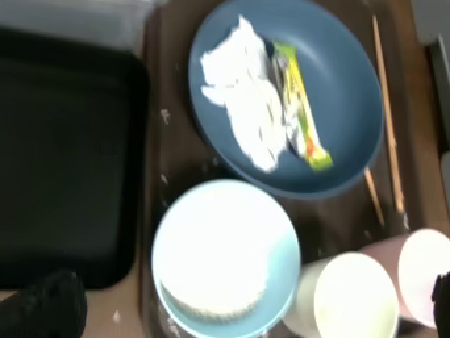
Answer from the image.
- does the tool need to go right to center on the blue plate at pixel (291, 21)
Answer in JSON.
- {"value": true}
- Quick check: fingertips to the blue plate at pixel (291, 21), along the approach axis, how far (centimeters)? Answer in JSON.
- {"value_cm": 37.8}
